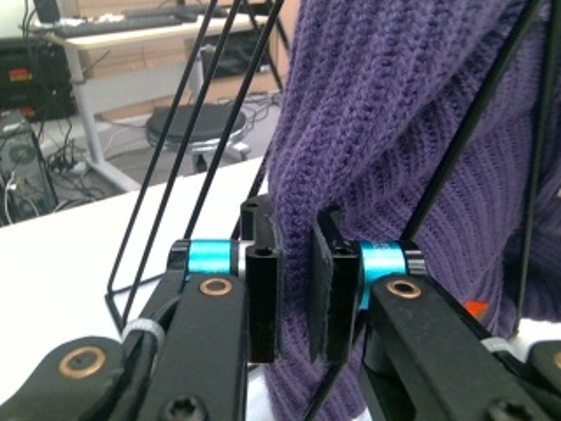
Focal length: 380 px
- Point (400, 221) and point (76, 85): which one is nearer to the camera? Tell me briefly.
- Depth-wise, of point (400, 221) and point (76, 85), the nearer is point (400, 221).
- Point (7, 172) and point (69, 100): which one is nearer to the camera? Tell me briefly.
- Depth-wise, of point (7, 172) and point (69, 100), the nearer is point (7, 172).
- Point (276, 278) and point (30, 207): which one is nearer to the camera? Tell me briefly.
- Depth-wise, of point (276, 278) and point (30, 207), the nearer is point (276, 278).
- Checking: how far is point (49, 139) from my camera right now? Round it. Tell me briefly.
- From where the picture was taken, point (49, 139) is about 2.1 metres away.
